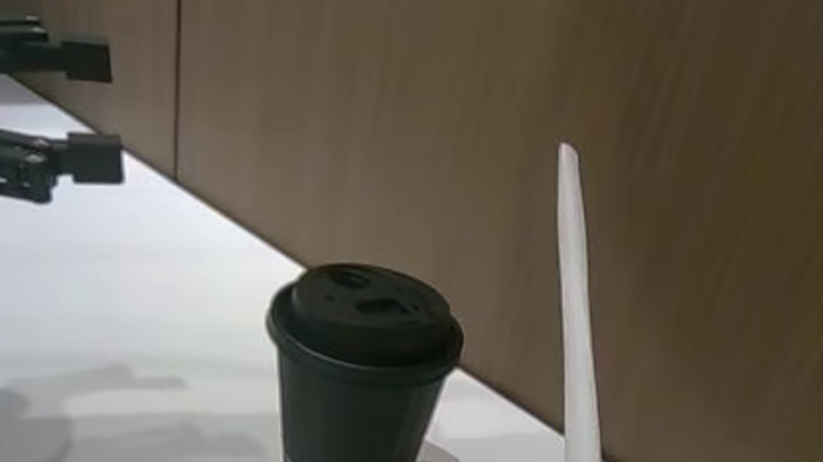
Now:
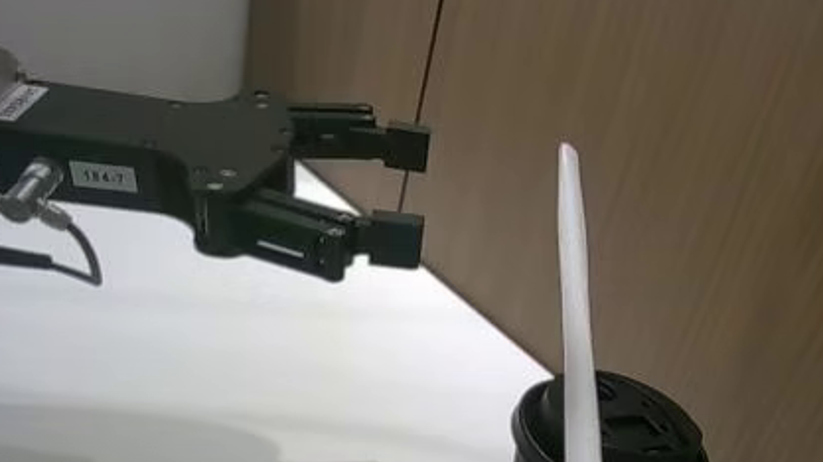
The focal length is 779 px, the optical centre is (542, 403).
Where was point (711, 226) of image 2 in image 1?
[465, 122]
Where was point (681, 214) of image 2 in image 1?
[437, 114]
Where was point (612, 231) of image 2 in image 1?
[378, 140]
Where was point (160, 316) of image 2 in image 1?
out of view
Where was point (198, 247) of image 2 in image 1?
out of view
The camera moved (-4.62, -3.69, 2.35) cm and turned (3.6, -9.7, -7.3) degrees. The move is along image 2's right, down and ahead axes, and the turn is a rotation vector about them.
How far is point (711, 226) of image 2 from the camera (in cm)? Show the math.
In image 1: (465, 122)
Lens distortion: small
Corrected for the turn = (465, 122) rotated by (-3.6, 9.7, 7.3) degrees = (630, 177)
Disparity in x = 630 - 711 = -81 px
Pixels from centre = 630 - 542 = 88 px
Depth = (focal length · move right - pixels from centre · move ahead) / disparity = (779 · (-4.62) - 88 · 2.35) / (-81) = (-3598.98 - 206.8) / (-81) = -3805.78 / (-81) = 47.0 cm
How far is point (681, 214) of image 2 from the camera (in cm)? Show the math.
In image 1: (437, 114)
Lens distortion: small
Corrected for the turn = (437, 114) rotated by (-3.6, 9.7, 7.3) degrees = (604, 167)
Disparity in x = 604 - 681 = -77 px
Pixels from centre = 604 - 542 = 62 px
Depth = (focal length · move right - pixels from centre · move ahead) / disparity = (779 · (-4.62) - 62 · 2.35) / (-77) = (-3598.98 - 145.7) / (-77) = -3744.68 / (-77) = 48.6 cm
